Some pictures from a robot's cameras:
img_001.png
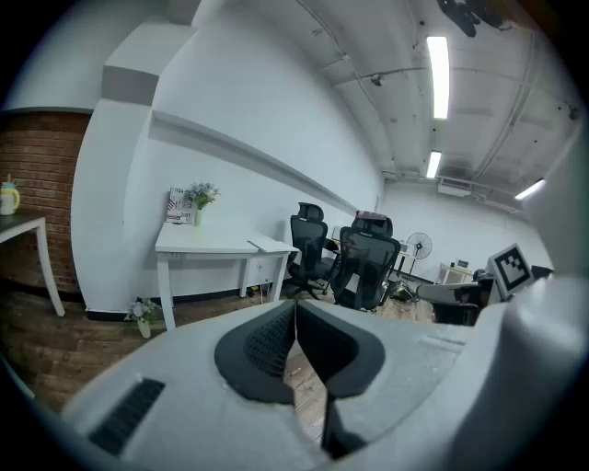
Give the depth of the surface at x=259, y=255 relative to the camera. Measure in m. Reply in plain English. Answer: The estimated depth of the surface at x=259, y=255 from the camera is 0.83 metres.
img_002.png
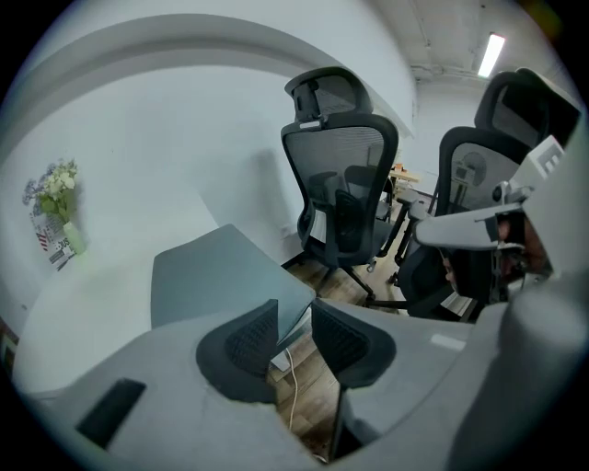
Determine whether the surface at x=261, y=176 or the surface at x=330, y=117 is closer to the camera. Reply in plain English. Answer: In the comparison between the surface at x=261, y=176 and the surface at x=330, y=117, the closer to the camera is the surface at x=330, y=117.
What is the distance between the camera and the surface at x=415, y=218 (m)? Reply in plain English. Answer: The surface at x=415, y=218 appears at a camera distance of 0.52 metres.
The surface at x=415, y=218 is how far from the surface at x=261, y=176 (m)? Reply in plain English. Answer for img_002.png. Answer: The distance separating the surface at x=261, y=176 and the surface at x=415, y=218 is roughly 0.79 metres.
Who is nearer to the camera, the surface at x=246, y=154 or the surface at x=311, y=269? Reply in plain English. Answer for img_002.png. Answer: When the surface at x=246, y=154 and the surface at x=311, y=269 are compared by distance to the camera, the closer is the surface at x=246, y=154.
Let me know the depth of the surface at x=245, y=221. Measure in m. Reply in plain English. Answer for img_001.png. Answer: Seen from the camera, the surface at x=245, y=221 lies at a depth of 1.33 metres.
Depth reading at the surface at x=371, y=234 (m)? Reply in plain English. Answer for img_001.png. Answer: The photo places the surface at x=371, y=234 at a depth of 1.00 metres.
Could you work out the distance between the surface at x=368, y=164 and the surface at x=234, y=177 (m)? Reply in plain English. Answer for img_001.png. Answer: The surface at x=234, y=177 lies at a distance from the surface at x=368, y=164 of about 3.08 metres.
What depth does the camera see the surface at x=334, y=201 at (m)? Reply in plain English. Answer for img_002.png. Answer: The z-distance from the camera to the surface at x=334, y=201 is 0.60 metres.
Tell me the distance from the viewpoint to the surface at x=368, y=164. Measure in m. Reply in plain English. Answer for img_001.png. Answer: The z-distance from the camera to the surface at x=368, y=164 is 2.86 metres.
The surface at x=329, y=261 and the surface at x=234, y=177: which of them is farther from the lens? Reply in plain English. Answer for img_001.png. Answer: Of the surface at x=329, y=261 and the surface at x=234, y=177, the one farther from the camera is the surface at x=329, y=261.
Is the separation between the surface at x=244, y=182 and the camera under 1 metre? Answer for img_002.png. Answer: yes
